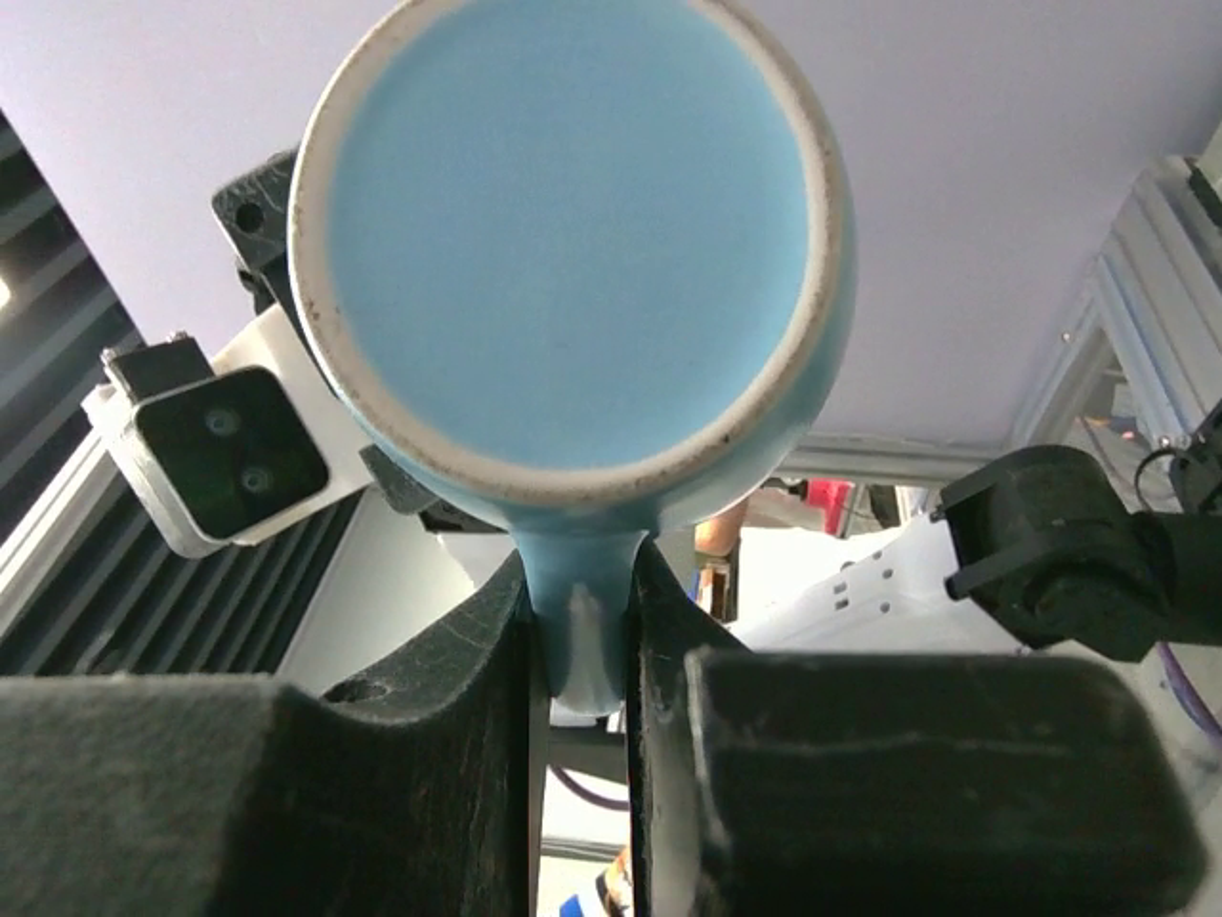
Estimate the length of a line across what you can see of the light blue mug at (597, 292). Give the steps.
Actual span ≈ 6.4 cm
Edges: (382, 447), (827, 128)
Span in pixels = √((827 - 382)² + (447 - 128)²) = 548 px
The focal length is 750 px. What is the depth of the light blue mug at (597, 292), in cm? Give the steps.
Distance from the camera = focal length · actual span / span in pixels = 750 · 6.4 / 548 = 8.8 cm
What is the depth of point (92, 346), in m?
2.117
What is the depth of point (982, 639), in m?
0.354
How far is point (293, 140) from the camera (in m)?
0.575
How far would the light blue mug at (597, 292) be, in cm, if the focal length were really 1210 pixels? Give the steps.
Distance from the camera = focal length · actual span / span in pixels = 1210 · 6.4 / 548 = 14.1 cm
